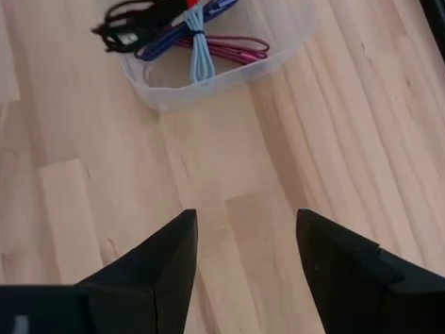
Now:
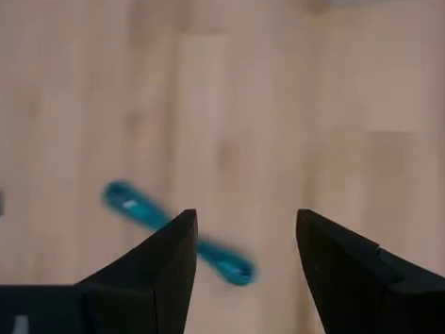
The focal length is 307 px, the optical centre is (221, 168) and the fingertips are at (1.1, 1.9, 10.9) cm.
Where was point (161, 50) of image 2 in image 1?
[23, 187]
